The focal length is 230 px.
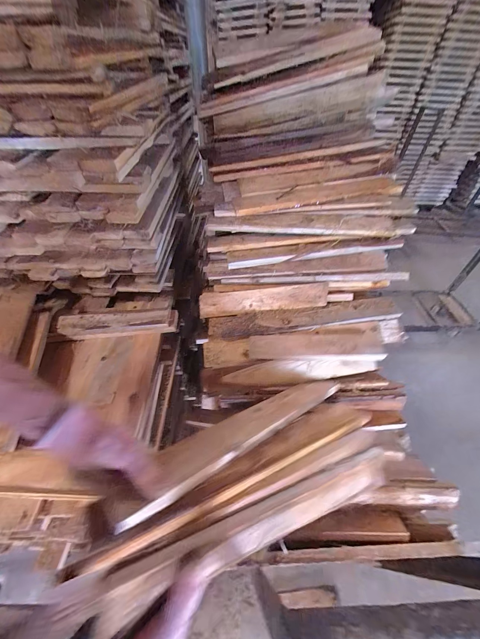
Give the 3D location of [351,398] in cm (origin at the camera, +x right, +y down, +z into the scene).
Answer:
(30.0, 21.3, 63.1)

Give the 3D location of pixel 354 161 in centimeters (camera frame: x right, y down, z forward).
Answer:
(33.4, -46.1, 68.4)

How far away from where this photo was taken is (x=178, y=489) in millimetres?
259

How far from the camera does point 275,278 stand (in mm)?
657

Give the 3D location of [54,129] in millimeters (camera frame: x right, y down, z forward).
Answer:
(-300, -308, 379)

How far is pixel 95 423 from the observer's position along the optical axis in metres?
0.276

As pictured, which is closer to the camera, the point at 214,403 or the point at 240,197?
the point at 240,197

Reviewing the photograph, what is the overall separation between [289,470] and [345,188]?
0.737 metres

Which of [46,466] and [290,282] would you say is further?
[290,282]

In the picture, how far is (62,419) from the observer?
0.274m

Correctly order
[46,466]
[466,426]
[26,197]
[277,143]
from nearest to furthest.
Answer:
1. [46,466]
2. [26,197]
3. [277,143]
4. [466,426]

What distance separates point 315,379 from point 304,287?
246 mm

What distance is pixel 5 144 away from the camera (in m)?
0.462

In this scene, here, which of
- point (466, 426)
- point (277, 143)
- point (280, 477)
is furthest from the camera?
point (466, 426)

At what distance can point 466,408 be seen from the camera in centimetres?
163.3

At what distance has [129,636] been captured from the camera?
215 millimetres

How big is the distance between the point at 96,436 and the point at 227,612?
52.89 inches

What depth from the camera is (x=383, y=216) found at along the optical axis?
668mm

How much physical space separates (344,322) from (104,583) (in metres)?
0.639

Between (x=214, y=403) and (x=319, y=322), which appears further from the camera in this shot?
(x=214, y=403)

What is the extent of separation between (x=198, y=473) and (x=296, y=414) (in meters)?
0.232

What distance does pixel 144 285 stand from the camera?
0.688 metres

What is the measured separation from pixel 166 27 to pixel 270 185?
0.743 meters
